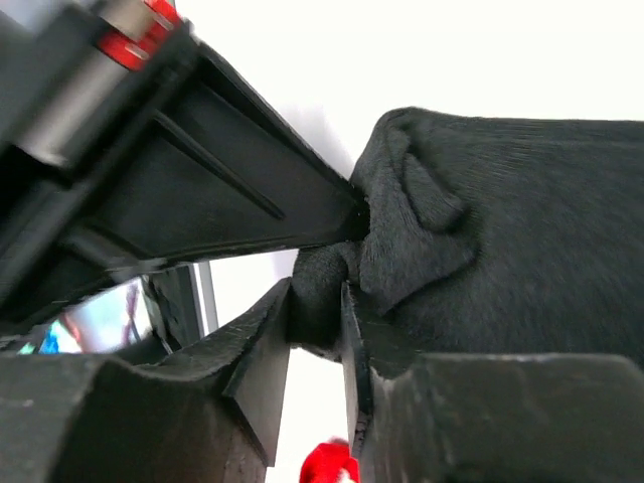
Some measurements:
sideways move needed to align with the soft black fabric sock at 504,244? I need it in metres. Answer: right 0.053 metres
